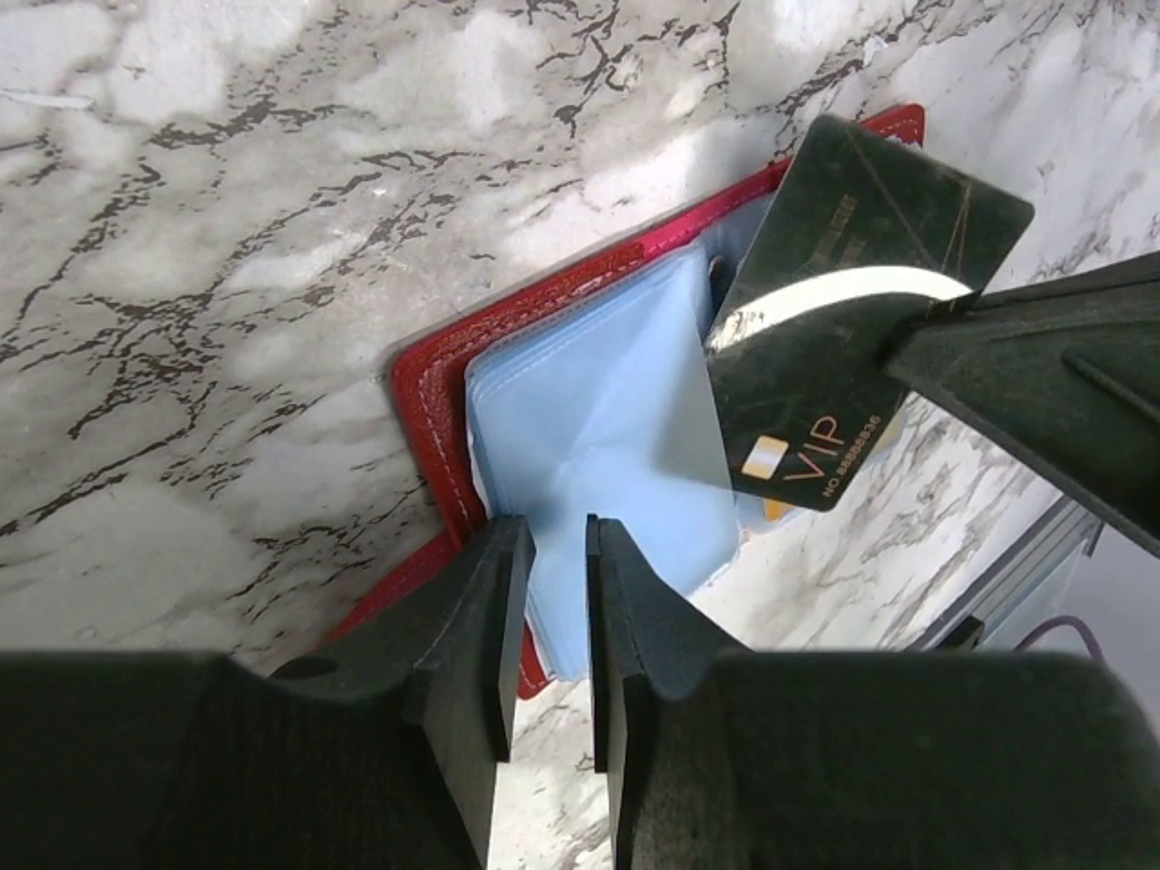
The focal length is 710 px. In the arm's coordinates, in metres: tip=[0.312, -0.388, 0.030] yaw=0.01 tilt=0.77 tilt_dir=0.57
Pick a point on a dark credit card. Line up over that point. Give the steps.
Dark credit card: at (807, 399)
Going straight down, the gripper lands at: (541, 524)
Gap right in the image ≈ 0.067 m
Gap up in the image ≈ 0.015 m
Image right, in the arm's axes = (cos(yaw), sin(yaw)) = (cos(0.01), sin(0.01)) = (1.000, 0.010)
Image up, in the arm's axes = (-sin(yaw), cos(yaw)) = (-0.010, 1.000)
Move = gap right × image right + gap up × image up = 0.067 × (1.000, 0.010) + 0.015 × (-0.010, 1.000) = (0.067, 0.016) m
Goal = tip + move = (0.312, -0.388) + (0.067, 0.016) = (0.379, -0.372) m
Distance to move = √(0.067² + 0.016²) = 0.069 m
Lined up before the move (within 0.02 m)? 0.069 ≥ 0.02, so no
